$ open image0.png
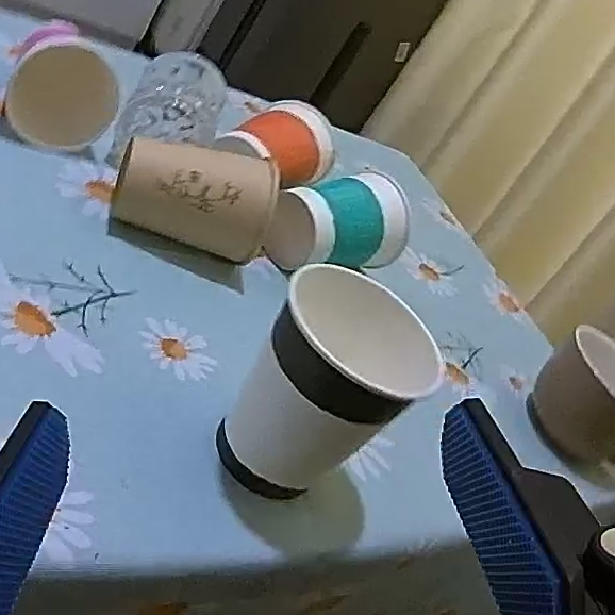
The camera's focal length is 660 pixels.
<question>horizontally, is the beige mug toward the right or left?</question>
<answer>left</answer>
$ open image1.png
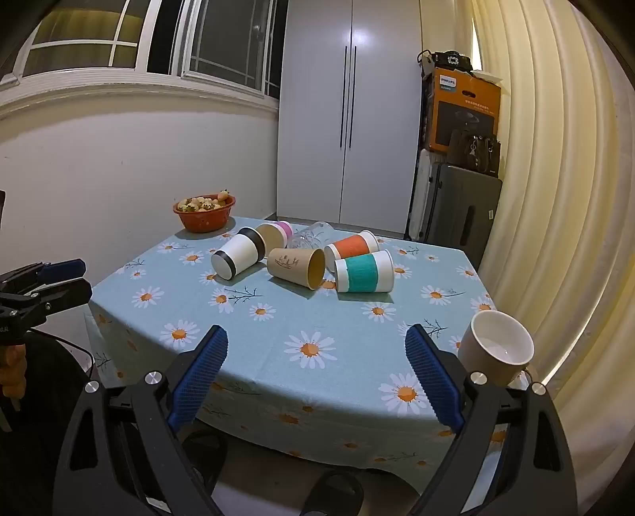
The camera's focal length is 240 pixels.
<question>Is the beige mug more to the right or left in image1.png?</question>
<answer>right</answer>
